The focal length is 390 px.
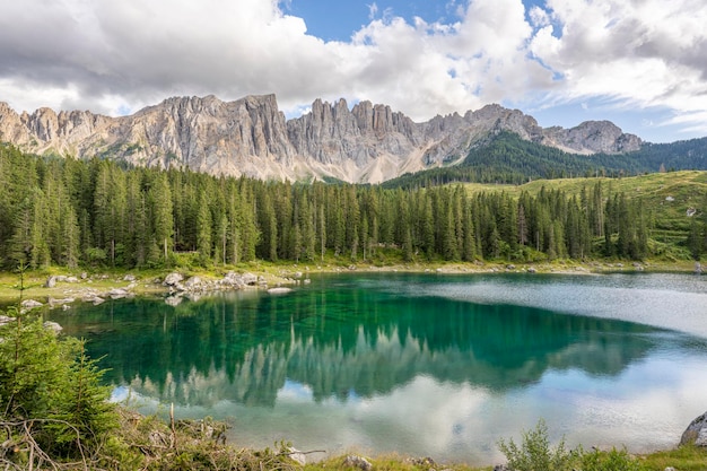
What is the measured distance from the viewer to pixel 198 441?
1361 cm

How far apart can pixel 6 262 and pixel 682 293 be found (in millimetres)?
130311

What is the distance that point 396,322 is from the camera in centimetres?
5328

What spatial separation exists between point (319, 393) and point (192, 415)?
29.0ft

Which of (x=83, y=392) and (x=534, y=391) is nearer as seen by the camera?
(x=83, y=392)

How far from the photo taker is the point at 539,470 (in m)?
13.7

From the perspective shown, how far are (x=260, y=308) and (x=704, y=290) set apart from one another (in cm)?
8464

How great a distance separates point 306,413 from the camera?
84.7ft

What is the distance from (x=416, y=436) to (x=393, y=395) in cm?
654

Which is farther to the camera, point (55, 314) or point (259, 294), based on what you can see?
point (259, 294)

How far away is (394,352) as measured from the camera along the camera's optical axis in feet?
133

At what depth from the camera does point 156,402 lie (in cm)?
2755

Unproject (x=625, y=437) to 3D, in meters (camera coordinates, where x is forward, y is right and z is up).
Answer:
(22.25, 15.34, -11.42)

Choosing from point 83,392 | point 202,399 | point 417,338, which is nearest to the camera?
point 83,392

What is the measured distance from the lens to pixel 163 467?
35.3ft

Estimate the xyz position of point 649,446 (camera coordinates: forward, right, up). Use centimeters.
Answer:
(2116, 1592, -1134)

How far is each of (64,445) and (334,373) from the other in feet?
83.1

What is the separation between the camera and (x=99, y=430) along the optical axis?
10.9m

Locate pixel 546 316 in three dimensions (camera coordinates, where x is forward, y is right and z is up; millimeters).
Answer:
(55875, 27314, -11534)

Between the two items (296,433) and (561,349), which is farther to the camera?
(561,349)

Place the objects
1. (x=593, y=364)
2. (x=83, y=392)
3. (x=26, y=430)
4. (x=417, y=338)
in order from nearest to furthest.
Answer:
(x=26, y=430) < (x=83, y=392) < (x=593, y=364) < (x=417, y=338)

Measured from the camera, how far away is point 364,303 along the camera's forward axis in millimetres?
66750

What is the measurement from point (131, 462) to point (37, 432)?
7.86 ft
